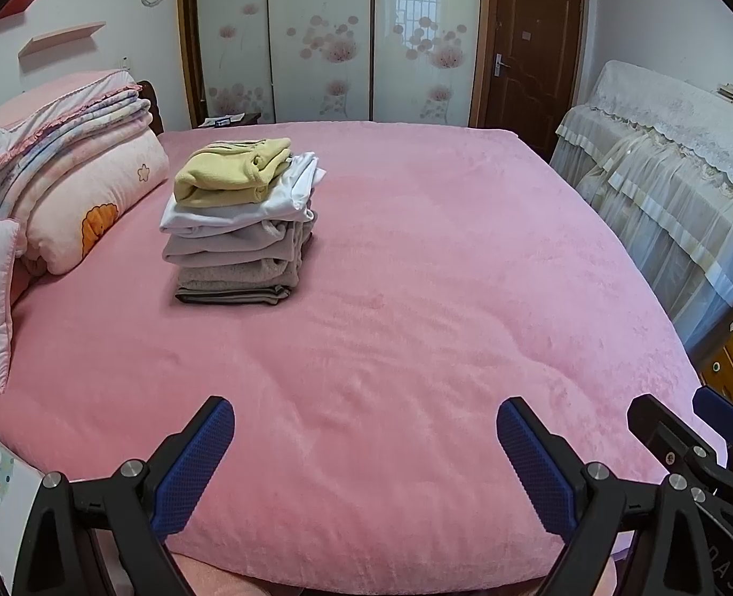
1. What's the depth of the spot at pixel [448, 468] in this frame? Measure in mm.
about 344mm
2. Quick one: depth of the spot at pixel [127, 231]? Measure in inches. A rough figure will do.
about 29in
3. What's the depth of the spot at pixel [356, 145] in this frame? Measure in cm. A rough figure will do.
about 120cm
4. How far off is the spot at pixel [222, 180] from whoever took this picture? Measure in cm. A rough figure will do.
about 43cm
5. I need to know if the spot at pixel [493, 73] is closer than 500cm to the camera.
yes
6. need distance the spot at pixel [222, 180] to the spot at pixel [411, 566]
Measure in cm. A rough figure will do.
about 56cm
